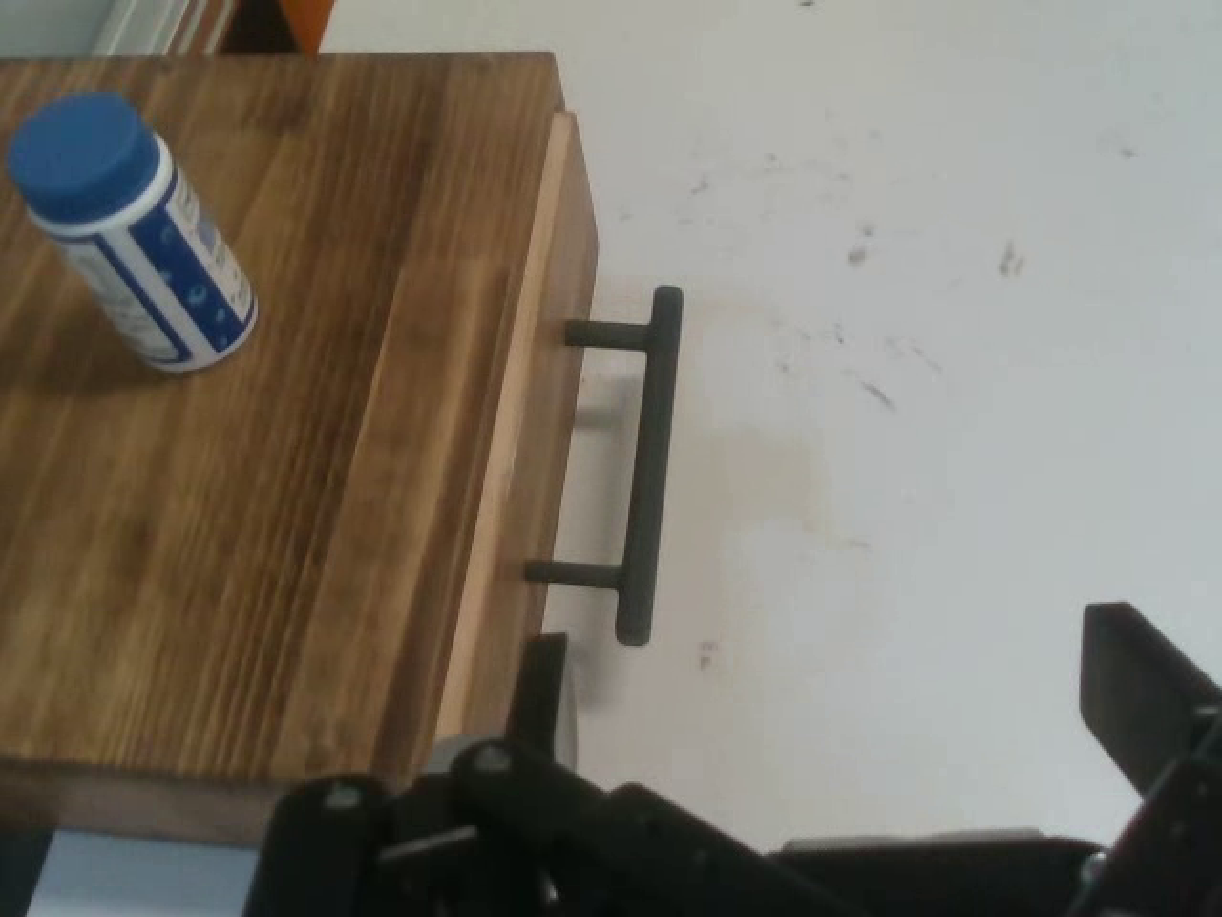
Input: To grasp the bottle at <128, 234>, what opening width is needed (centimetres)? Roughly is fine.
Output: 5 cm
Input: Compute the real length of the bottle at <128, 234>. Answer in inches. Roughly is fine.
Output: 4 in
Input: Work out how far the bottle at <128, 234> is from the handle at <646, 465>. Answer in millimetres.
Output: 229 mm
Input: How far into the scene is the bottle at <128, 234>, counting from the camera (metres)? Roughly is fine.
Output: 0.41 m
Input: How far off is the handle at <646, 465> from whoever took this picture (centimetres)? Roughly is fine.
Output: 52 cm
